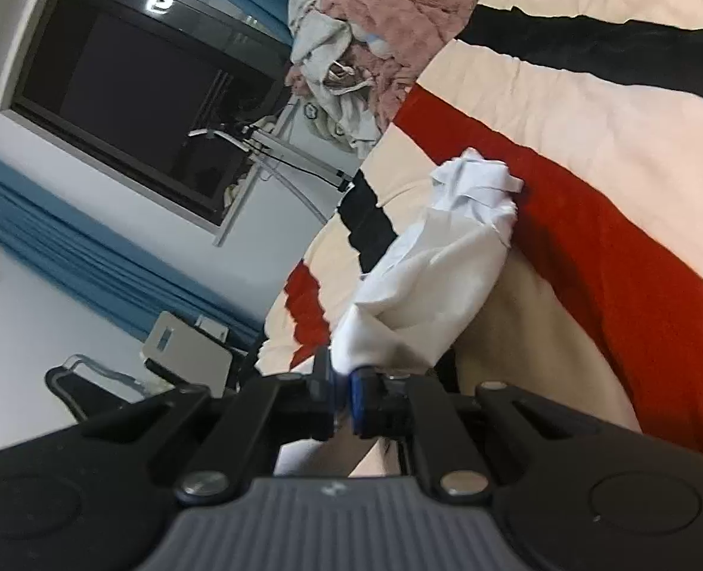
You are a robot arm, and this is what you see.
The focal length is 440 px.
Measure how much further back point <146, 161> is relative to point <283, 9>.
51 centimetres
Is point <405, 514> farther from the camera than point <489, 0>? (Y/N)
N
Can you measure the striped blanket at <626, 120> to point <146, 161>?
227 centimetres
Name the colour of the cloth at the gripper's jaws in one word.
White
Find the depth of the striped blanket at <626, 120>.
30 centimetres
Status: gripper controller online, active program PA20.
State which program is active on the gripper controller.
The active program is PA20.
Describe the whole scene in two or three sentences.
A black gripper is in the foreground, with a crumpled white cloth at its jaws. Behind it is a cream bedspread or blanket with wide red and black stripes, and a pile of pink and pale fabric lies at the top. The view is tilted, with a dark window, a white wall and blue curtains on the left.
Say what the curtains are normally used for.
Curtains are normally used to cover a window and block light or give privacy.
